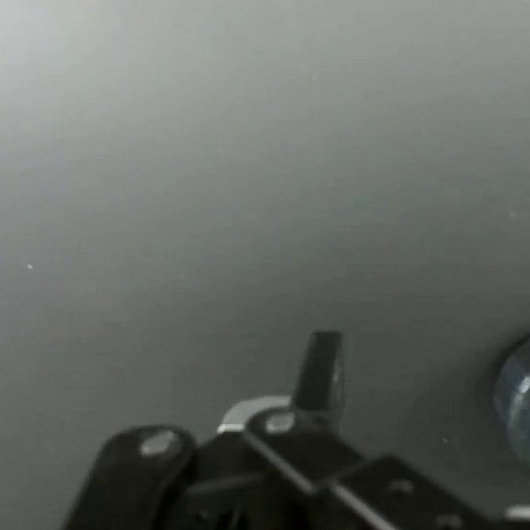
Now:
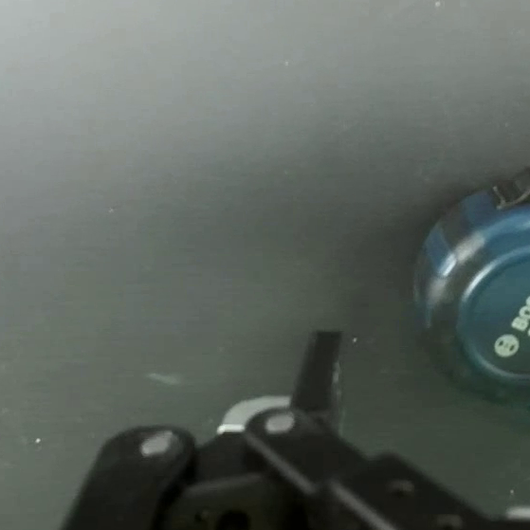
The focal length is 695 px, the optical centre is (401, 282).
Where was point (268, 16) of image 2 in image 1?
[401, 223]
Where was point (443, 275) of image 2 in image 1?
[522, 391]
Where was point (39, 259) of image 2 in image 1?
[227, 383]
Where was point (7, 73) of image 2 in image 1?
[226, 259]
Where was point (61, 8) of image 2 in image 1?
[268, 219]
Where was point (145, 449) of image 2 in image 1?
on the gripper
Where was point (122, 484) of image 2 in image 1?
on the gripper
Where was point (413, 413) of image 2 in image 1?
[488, 498]
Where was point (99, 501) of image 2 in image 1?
on the gripper
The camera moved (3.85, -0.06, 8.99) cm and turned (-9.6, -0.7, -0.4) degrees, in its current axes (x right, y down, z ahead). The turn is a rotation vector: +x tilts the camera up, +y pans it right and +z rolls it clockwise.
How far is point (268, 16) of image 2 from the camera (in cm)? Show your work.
Match in image 1: (401, 223)
Lens distortion: small
With the camera's turn undone = (401, 223) rotated by (9.6, 0.7, 0.4) degrees = (410, 103)
Shift in x = 410 - 268 = 142 px
Pixels from centre = 410 - 401 = 9 px
Depth = (focal length * move right - pixels from centre * move ahead) / shift = (695 * 3.85 - 9 * 8.99) / 142 = (2675.75 - 80.91) / 142 = 2594.84 / 142 = 18.3 cm
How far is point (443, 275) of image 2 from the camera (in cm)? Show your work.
Match in image 1: (522, 391)
Lens distortion: small
With the camera's turn undone = (522, 391) rotated by (9.6, 0.7, 0.4) degrees = (529, 275)
Shift in x = 529 - 443 = 86 px
Pixels from centre = 529 - 401 = 128 px
Depth = (focal length * move right - pixels from centre * move ahead) / shift = (695 * 3.85 - 128 * 8.99) / 86 = (2675.75 - 1150.72) / 86 = 1525.03 / 86 = 17.7 cm
